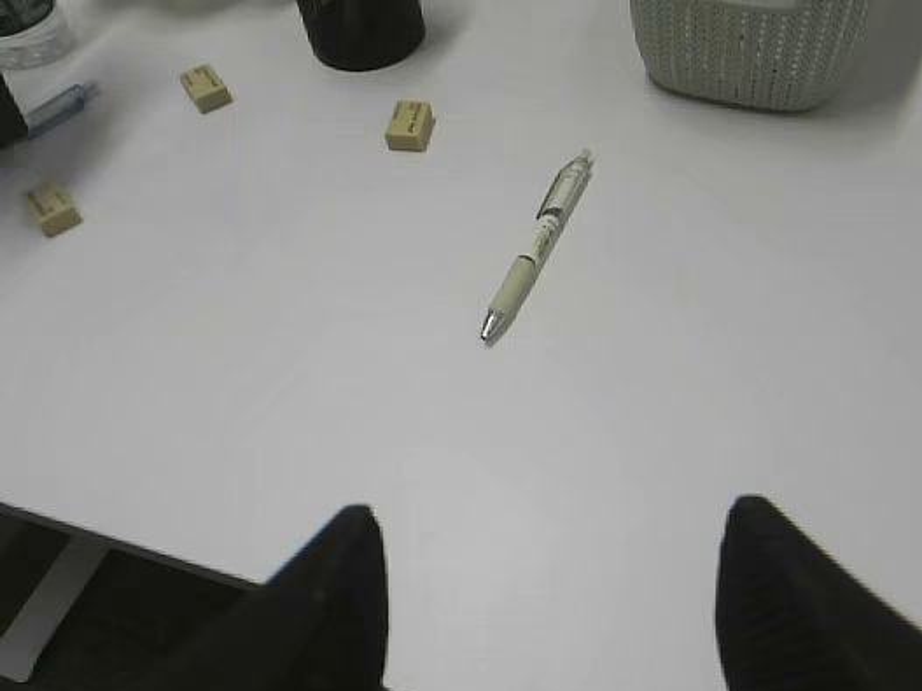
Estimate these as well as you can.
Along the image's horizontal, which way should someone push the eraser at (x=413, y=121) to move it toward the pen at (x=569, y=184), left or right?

right

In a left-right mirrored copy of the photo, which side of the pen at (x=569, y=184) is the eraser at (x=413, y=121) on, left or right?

right

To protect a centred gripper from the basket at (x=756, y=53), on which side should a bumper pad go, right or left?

right

